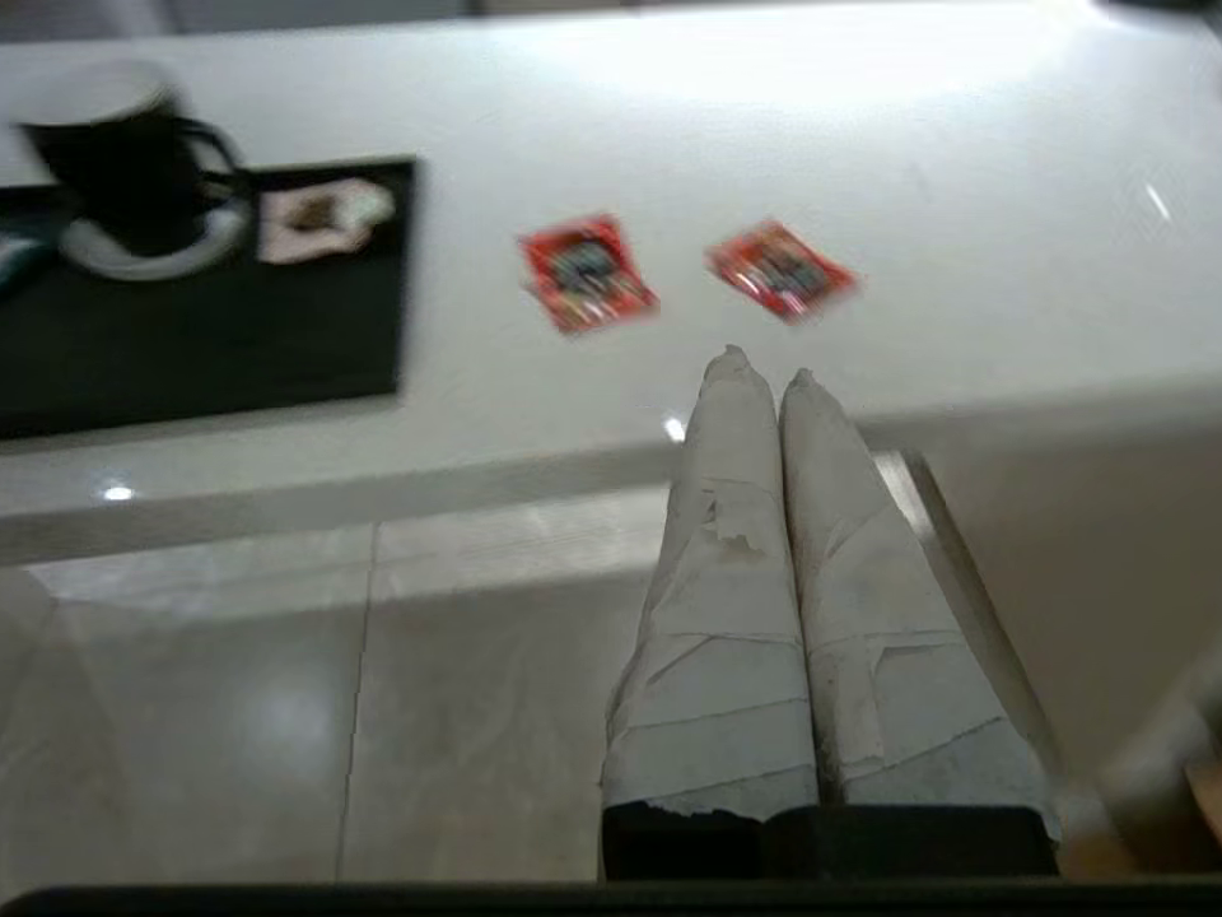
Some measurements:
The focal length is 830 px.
the red sachets at <586, 271> - width	6.7 centimeters
the tray at <140, 357> / the red sachets at <586, 271> distance	26.3 centimeters
distance camera to the red sachets at <586, 271>	52.2 centimeters
depth at the tray at <140, 357>	47.1 centimeters
